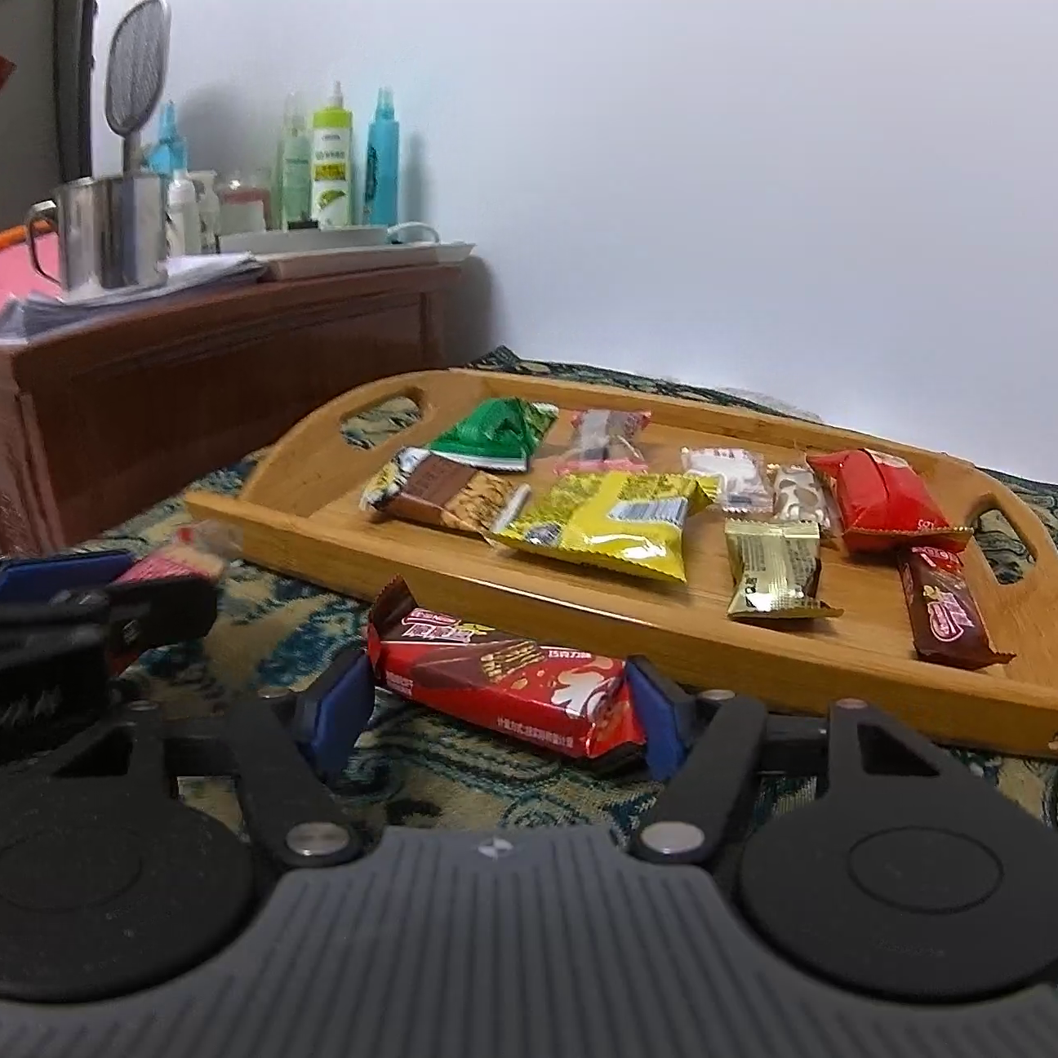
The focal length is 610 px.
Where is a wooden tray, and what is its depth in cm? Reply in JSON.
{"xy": [611, 614], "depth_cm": 17.4}
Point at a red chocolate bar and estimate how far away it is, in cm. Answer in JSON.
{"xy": [556, 698], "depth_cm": 12.5}
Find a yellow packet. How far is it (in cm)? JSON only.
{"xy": [620, 522], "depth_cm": 22.3}
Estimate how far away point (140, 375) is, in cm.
33.0
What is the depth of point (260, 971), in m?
0.036
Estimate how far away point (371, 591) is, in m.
0.214
